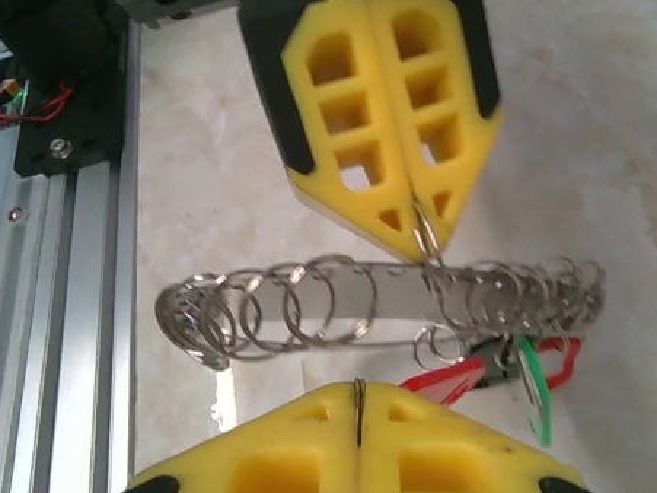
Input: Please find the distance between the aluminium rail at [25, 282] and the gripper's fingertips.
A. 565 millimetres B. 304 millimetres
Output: B.
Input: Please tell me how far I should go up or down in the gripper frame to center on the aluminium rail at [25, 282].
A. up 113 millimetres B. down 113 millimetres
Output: B.
